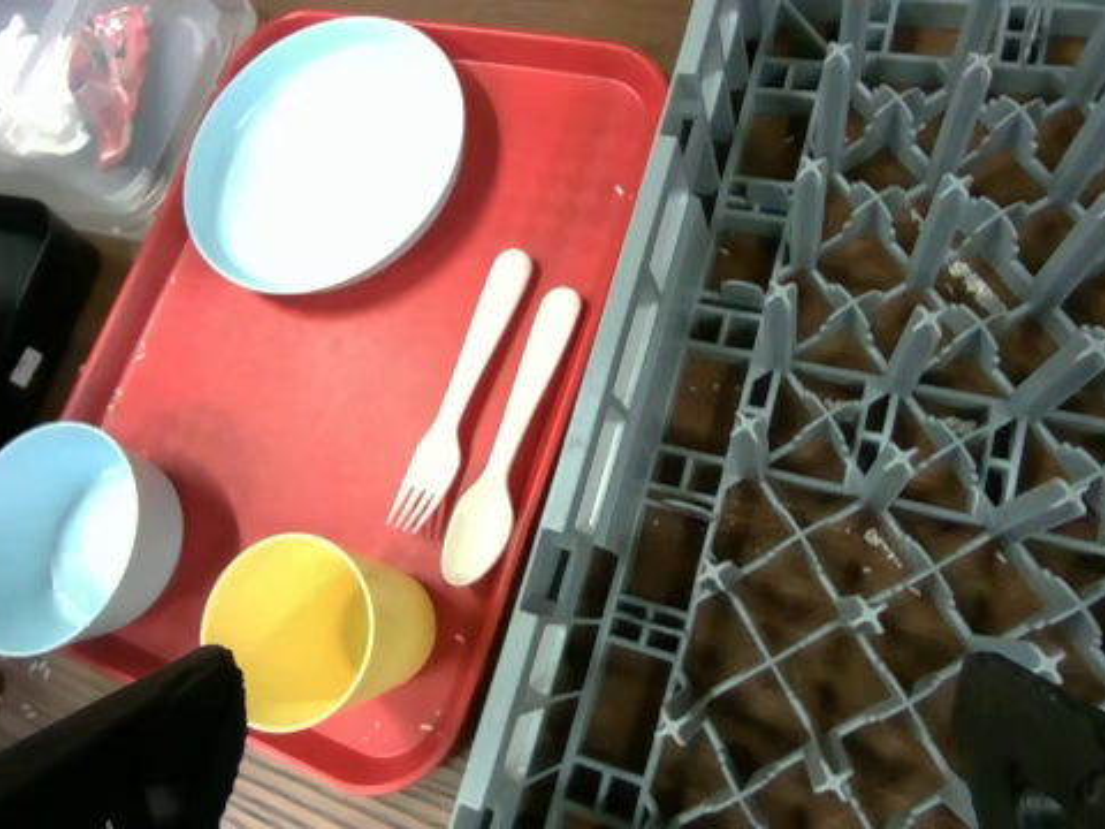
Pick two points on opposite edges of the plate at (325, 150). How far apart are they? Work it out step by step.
Real span ~ 18.3 cm
Edge pixels: (215, 268), (437, 47)
Apparent span = sqrt((437 - 215)**2 + (268 - 47)**2) = 313 px
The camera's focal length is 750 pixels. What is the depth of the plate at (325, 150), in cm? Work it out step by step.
Depth = focal length * real span / apparent span = 750 * 18.3 / 313 = 43.8 cm
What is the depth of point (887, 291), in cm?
34.8
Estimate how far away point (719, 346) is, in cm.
35.3
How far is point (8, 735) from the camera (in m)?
0.402
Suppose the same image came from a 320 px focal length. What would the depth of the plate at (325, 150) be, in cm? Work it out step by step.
Depth = focal length * real span / apparent span = 320 * 18.3 / 313 = 18.7 cm
